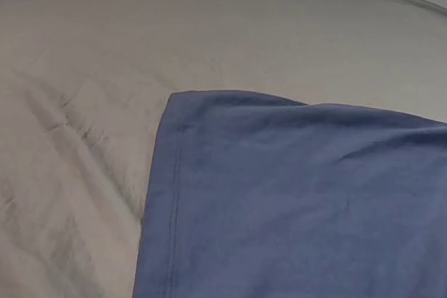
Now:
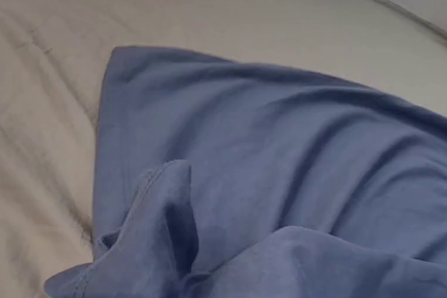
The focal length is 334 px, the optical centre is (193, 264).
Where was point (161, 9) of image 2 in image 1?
[200, 52]
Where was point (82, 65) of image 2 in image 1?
[118, 144]
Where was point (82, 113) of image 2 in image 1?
[126, 218]
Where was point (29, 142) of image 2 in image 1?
[65, 267]
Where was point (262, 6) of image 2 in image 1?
[310, 33]
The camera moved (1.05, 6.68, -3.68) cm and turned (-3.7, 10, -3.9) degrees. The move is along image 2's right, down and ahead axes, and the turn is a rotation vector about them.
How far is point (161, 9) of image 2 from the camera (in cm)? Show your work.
Same point in image 1: (200, 52)
Lens distortion: too large to triangulate
Depth ≈ 34.1 cm
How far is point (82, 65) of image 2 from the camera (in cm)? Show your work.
Same point in image 1: (118, 144)
Lens distortion: too large to triangulate
Depth ≈ 25.1 cm
